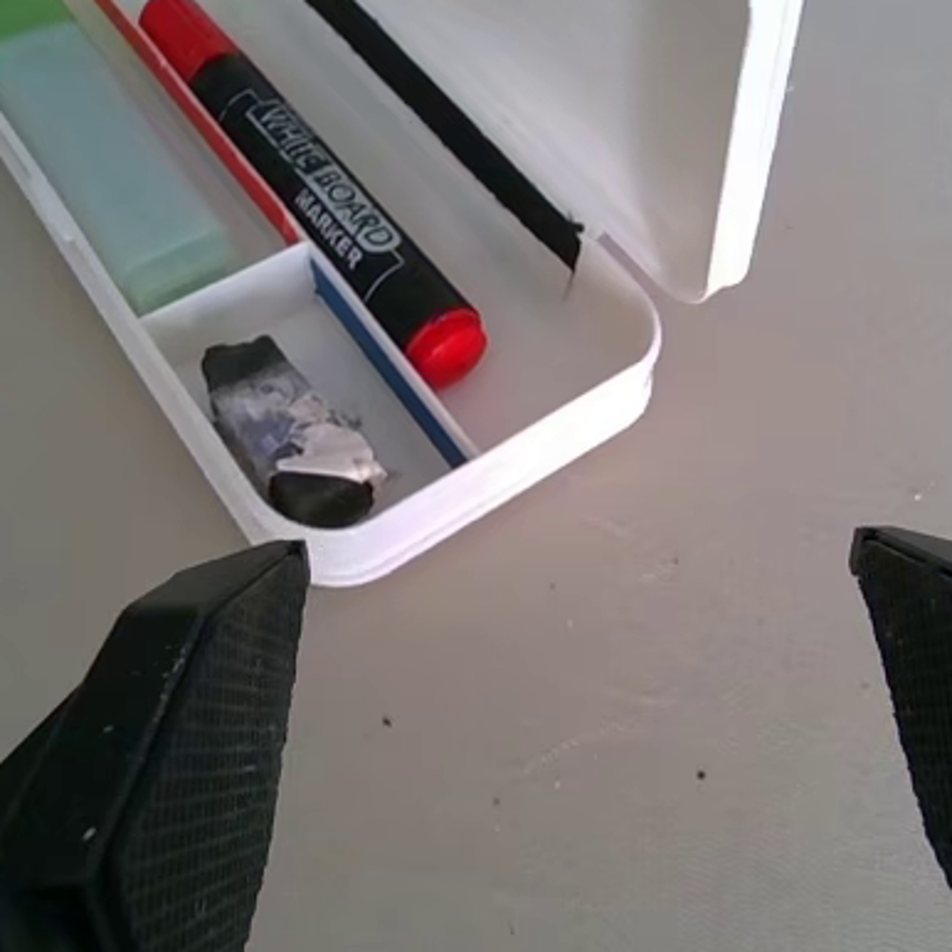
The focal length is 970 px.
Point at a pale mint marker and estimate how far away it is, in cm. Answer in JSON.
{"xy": [161, 240], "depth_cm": 19.9}
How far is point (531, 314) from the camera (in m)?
0.21
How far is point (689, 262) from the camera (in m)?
0.18
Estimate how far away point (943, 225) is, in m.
0.23
